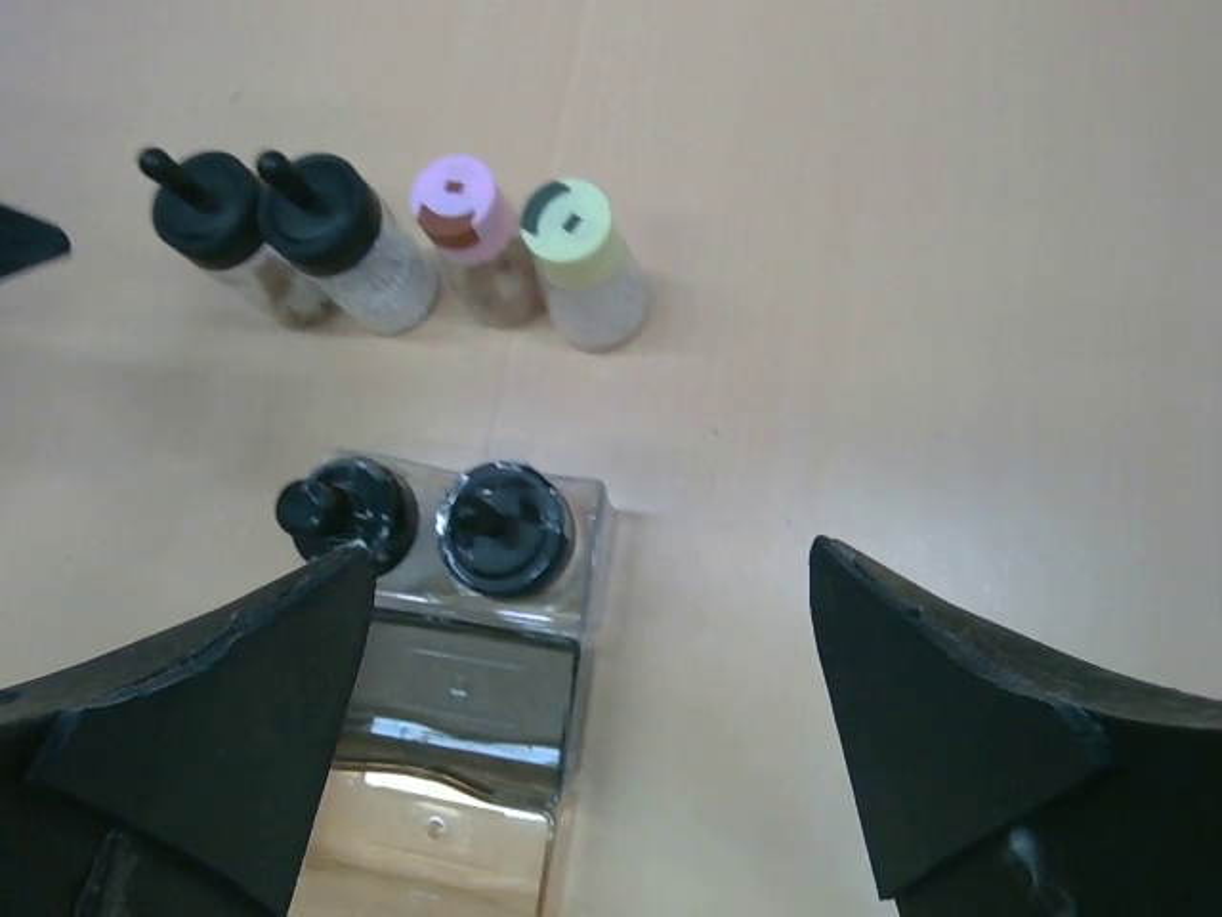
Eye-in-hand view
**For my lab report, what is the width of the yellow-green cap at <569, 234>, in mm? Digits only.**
43

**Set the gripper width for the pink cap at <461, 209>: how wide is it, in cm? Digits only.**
4.3

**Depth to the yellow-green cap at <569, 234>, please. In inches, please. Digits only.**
14.7

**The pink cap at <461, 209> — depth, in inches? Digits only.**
15.2

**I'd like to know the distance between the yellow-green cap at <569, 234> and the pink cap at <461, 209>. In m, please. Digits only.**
0.060

